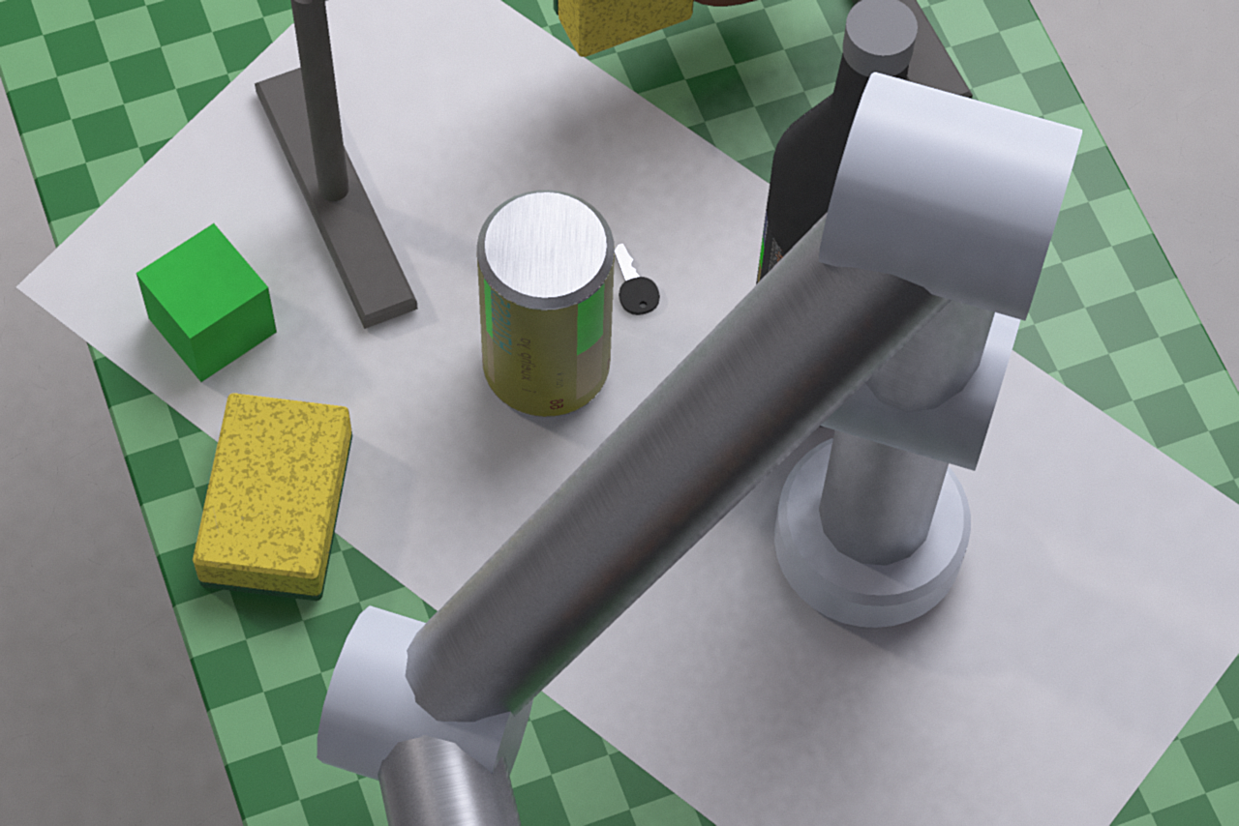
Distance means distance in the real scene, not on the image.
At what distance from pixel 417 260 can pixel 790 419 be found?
44.2 cm

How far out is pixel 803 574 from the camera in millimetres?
1320

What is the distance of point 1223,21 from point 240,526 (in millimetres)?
1254

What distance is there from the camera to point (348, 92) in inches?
58.18

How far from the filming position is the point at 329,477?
1339 millimetres

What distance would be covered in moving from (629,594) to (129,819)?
949mm

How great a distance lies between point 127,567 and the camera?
204.8 cm

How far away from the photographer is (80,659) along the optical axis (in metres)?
2.01

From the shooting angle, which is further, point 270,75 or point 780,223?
point 270,75

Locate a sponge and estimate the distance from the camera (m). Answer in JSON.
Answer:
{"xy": [274, 497], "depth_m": 1.333}

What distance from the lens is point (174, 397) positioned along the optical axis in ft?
4.57

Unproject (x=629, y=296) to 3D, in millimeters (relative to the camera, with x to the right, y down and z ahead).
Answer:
(5, -61, 1420)

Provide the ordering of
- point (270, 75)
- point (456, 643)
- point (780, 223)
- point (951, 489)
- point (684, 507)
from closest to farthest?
point (684, 507) < point (456, 643) < point (780, 223) < point (951, 489) < point (270, 75)

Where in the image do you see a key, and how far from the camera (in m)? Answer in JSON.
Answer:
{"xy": [635, 286], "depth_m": 1.423}

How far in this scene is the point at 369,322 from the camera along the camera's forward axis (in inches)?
55.34

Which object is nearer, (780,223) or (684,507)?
(684,507)

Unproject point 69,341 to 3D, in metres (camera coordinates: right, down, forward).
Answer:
(-0.432, -0.056, 2.134)

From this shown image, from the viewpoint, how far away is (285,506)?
133.1cm

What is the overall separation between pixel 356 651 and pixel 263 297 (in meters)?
0.27
